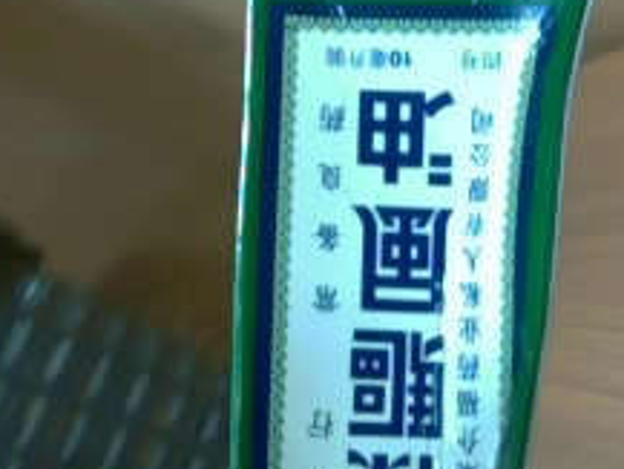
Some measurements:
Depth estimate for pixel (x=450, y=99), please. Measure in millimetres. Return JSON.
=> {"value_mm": 77}
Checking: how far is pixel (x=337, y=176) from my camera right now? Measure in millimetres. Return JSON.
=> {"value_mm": 78}
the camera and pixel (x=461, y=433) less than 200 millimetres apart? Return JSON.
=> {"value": true}
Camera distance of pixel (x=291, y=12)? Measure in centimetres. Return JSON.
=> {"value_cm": 7.9}
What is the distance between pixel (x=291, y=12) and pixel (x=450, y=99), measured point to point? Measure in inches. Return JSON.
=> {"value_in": 0.6}
